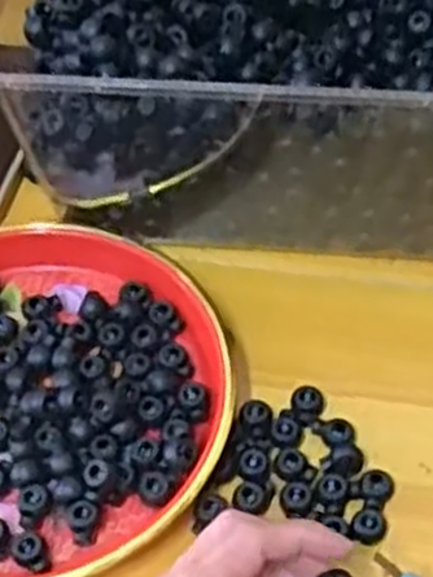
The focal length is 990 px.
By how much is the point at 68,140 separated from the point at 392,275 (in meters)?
0.20

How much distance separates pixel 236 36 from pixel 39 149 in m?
0.13

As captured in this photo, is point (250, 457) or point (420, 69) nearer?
point (250, 457)

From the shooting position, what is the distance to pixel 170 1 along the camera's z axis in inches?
21.91

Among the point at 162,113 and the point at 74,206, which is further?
the point at 74,206

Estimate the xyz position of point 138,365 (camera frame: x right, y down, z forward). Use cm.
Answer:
(-4.2, 4.1, 53.0)

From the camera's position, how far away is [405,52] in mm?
592

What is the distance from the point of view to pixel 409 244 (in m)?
0.57

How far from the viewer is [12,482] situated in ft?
1.63

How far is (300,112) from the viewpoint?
1.587ft

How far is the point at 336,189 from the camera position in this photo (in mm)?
530

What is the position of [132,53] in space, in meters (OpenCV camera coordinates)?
(-0.043, -0.122, 0.522)

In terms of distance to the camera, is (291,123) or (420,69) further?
(420,69)

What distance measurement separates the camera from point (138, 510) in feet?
1.62

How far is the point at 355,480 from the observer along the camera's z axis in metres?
0.49

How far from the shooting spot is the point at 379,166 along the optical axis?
509mm

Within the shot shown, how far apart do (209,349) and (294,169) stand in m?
0.11

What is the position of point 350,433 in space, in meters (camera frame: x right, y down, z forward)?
(0.069, 0.075, 0.507)

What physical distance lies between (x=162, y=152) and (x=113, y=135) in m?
0.03

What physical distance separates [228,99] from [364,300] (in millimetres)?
149

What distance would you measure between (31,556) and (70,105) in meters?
0.23
